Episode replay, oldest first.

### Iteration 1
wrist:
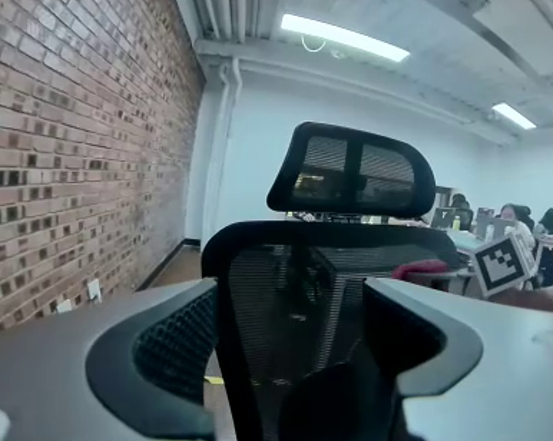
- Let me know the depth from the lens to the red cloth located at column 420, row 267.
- 31 cm.
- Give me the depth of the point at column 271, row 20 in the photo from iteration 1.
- 185 cm.
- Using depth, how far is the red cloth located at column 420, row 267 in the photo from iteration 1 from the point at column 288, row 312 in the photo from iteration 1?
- 22 cm.

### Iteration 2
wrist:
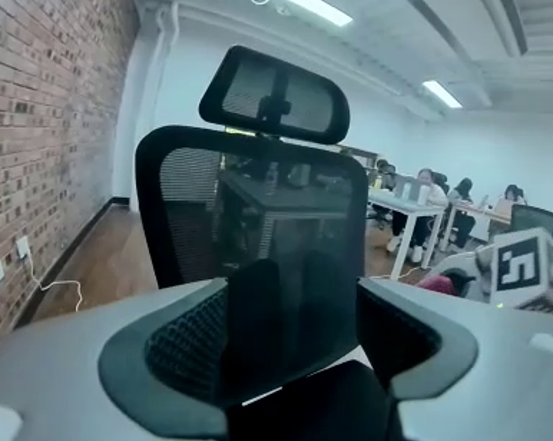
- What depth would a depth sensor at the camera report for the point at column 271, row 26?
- 186 cm.
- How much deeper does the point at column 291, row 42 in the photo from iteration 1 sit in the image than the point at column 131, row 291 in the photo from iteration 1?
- 73 cm.
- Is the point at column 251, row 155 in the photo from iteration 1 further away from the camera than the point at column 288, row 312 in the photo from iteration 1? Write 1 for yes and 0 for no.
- 1
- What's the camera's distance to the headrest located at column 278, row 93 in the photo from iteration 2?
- 42 cm.
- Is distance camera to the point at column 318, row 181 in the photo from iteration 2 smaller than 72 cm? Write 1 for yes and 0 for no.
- 1
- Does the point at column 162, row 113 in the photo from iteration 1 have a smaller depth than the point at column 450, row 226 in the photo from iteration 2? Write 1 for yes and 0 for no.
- 1
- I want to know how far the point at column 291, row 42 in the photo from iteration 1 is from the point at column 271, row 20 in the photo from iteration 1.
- 45 cm.
